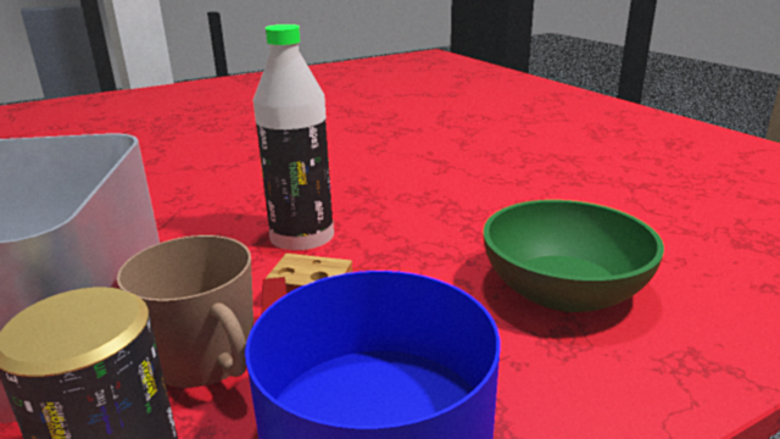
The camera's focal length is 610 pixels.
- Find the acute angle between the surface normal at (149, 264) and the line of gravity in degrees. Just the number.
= 86
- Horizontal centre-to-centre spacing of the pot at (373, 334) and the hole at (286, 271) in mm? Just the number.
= 173
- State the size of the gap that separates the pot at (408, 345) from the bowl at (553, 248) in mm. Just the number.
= 81
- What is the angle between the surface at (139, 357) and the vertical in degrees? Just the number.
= 0
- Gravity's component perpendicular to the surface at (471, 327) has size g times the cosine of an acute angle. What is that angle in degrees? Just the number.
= 90
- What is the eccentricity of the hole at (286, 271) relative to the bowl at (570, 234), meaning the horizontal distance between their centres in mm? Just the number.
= 242
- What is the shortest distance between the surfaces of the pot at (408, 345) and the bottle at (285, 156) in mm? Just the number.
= 178
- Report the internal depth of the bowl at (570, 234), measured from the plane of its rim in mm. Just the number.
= 45
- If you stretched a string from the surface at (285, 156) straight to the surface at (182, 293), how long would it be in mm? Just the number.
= 159
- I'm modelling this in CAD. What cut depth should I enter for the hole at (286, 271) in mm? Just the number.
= 5
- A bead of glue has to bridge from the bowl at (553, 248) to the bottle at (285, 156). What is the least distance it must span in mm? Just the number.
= 164
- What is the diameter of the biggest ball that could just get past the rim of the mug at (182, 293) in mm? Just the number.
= 87
